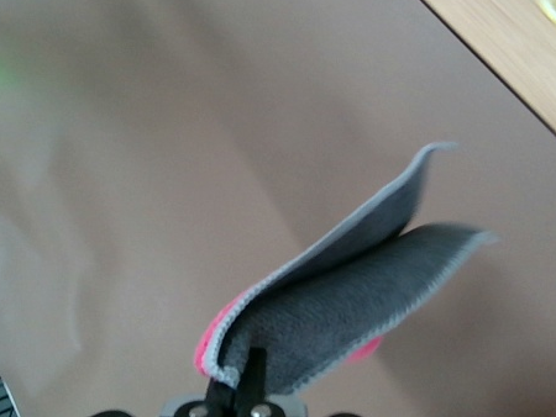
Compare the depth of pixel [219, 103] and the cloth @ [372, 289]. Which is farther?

pixel [219, 103]

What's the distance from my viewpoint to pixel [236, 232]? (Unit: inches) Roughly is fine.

22 in

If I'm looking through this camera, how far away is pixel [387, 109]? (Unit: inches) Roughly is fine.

18 in

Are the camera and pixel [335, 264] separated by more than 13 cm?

yes

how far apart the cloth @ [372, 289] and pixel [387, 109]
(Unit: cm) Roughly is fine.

31 cm

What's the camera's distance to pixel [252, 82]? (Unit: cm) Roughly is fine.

53 cm

